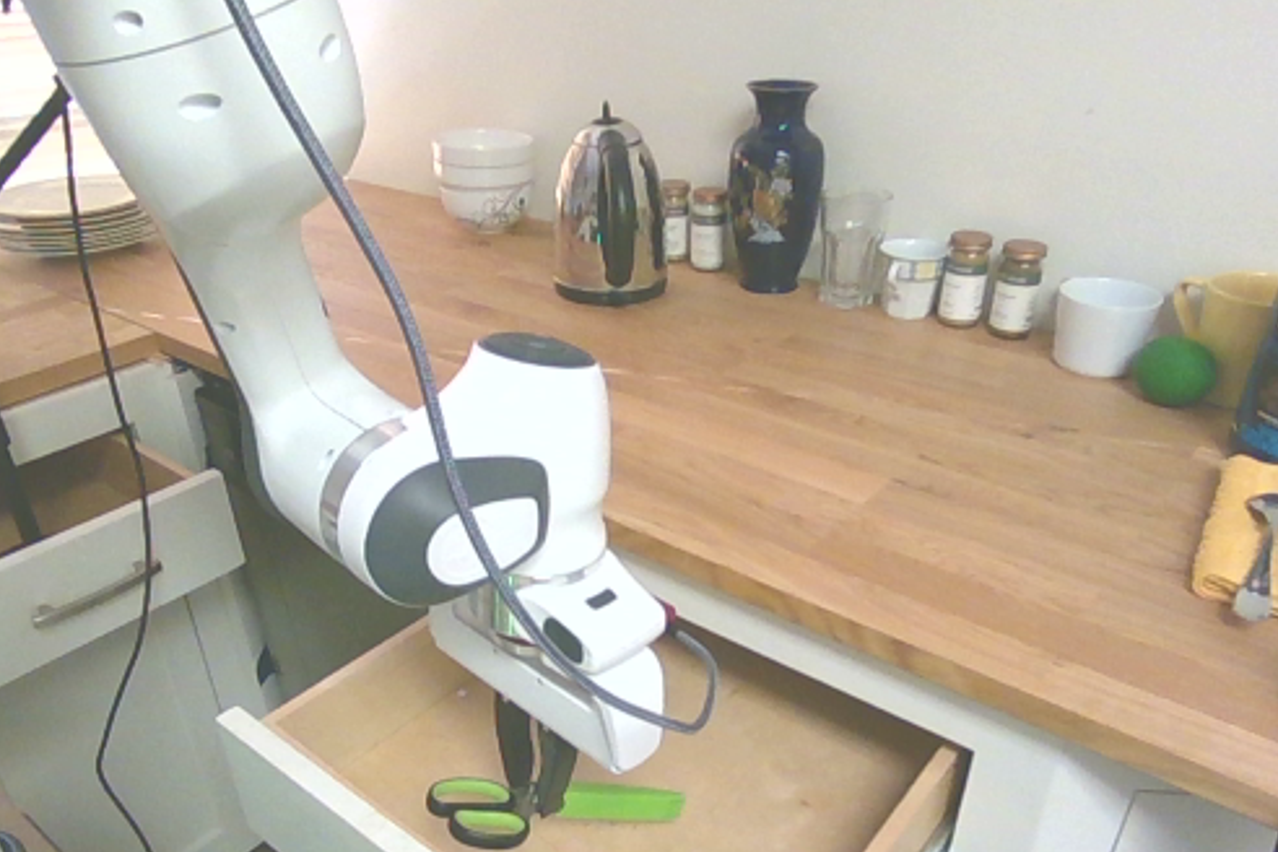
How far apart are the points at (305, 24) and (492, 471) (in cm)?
22.4
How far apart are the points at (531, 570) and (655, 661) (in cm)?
9.7
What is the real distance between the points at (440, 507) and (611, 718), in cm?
17.8
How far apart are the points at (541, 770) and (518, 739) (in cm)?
2.8
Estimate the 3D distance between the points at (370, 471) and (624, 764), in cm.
24.1
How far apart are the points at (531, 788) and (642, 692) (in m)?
0.181
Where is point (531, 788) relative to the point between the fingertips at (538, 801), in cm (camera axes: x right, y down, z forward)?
-0.6, -0.9, 0.4
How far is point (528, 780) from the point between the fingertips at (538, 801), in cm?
1.8
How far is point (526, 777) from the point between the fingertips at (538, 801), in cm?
2.2
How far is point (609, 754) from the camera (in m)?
0.617
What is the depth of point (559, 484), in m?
0.565
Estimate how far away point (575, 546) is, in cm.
59.5
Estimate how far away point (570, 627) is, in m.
0.585
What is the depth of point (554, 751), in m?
0.677
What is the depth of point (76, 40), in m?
0.348
